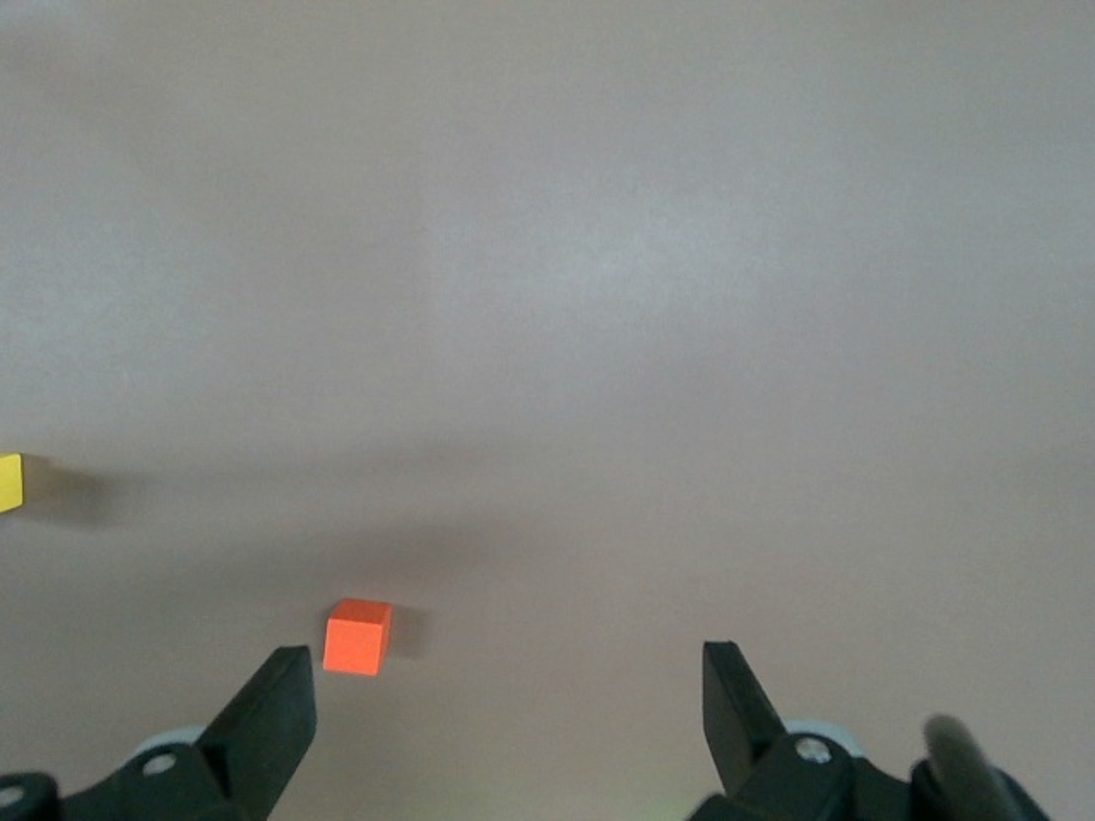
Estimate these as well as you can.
Q1. Suppose the yellow cube located at column 9, row 460 and the red block located at column 360, row 625 switched positions. On which side of the yellow cube located at column 9, row 460 would the red block located at column 360, row 625 then be, left or right?
A: left
B: right
A1. A

Q2. Scrolling through this picture from its lower end, which of the yellow cube located at column 9, row 460 or the red block located at column 360, row 625 do you come across first?
A: the yellow cube
B: the red block
A2. B

Q3. Of left or right, which half of the picture contains the yellow cube located at column 9, row 460?
A: right
B: left
A3. B

Q4. On a centred gripper, which side is a bumper pad against the red block located at column 360, row 625 least needed, left or right?
A: left
B: right
A4. B

